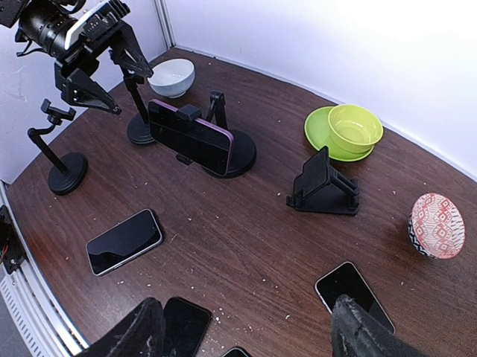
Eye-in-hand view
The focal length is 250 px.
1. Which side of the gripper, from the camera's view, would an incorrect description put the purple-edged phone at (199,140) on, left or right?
right
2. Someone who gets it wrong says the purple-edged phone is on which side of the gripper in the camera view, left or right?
right
